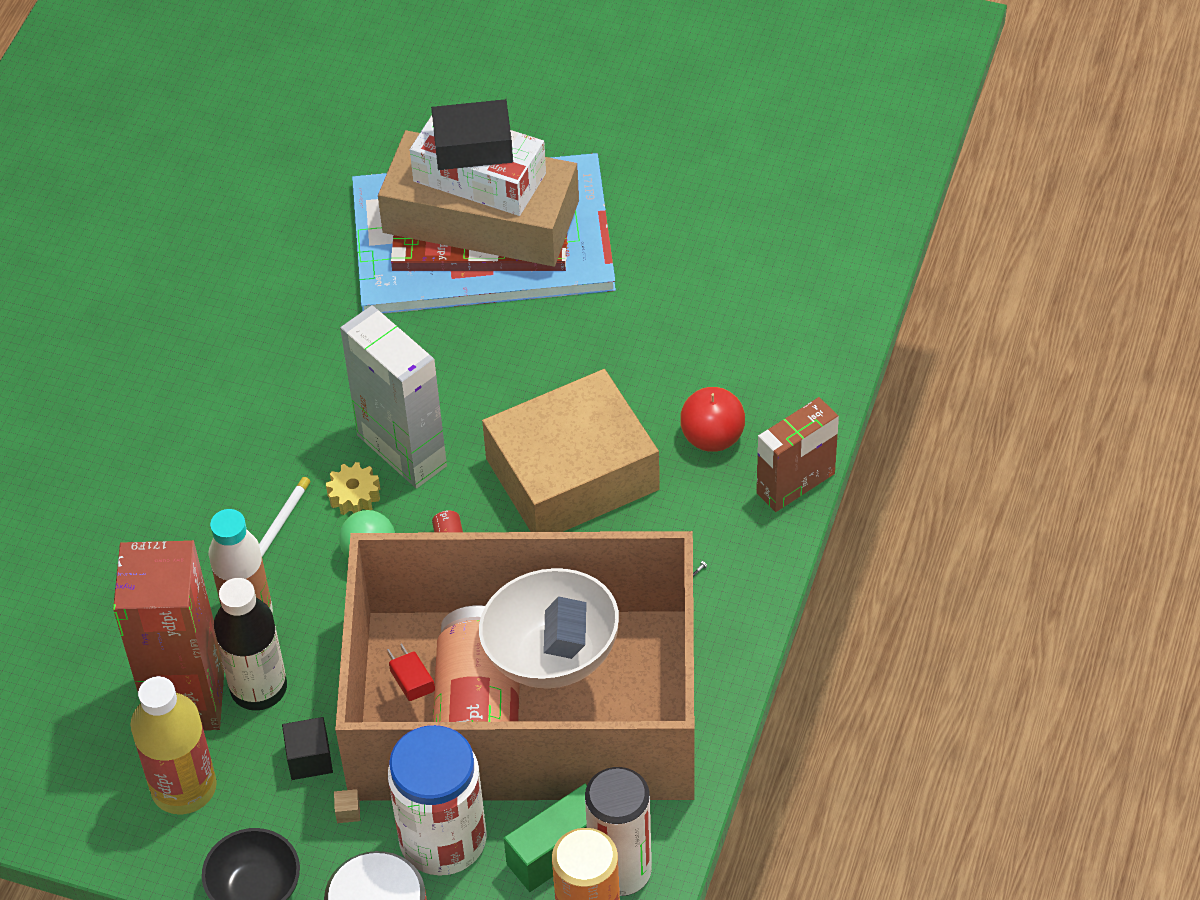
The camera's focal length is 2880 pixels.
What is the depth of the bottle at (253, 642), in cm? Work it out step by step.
Actual size ≈ 5.1 cm
Endpoints: (219, 650), (277, 637)
Size in pixels = √((277 − 219)² + (650 − 637)²) = 59 px
Depth = focal length × actual size ÷ size in pixels = 2880 × 5.1 ÷ 59 = 248.9 cm
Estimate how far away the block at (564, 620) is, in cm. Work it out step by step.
Actual size ≈ 5.0 cm
Endpoints: (564, 598), (564, 656)
Size in pixels = 656 − 598 = 58 px
Depth = focal length × actual size ÷ size in pixels = 2880 × 5.0 ÷ 58 = 248.3 cm
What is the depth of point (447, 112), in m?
2.76
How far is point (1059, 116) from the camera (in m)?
3.88
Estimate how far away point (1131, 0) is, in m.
4.01
